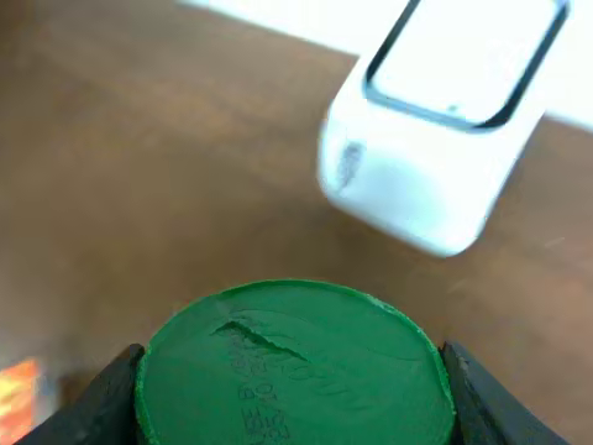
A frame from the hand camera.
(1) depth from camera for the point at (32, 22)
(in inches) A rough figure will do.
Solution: 18
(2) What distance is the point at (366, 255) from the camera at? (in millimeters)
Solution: 223
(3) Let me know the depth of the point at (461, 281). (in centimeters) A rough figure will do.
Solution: 21
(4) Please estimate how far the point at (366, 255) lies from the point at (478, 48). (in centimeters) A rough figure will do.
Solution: 12
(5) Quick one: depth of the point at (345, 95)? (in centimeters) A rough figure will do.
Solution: 21
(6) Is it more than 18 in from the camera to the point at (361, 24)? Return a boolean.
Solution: false
